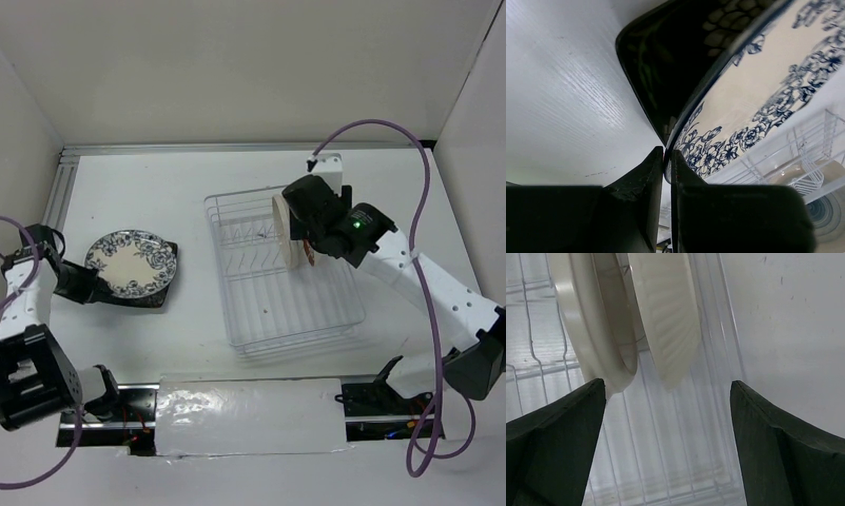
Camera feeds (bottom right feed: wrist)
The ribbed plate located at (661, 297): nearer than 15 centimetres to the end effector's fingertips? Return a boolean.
true
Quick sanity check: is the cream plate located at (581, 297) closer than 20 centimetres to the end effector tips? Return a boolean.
true
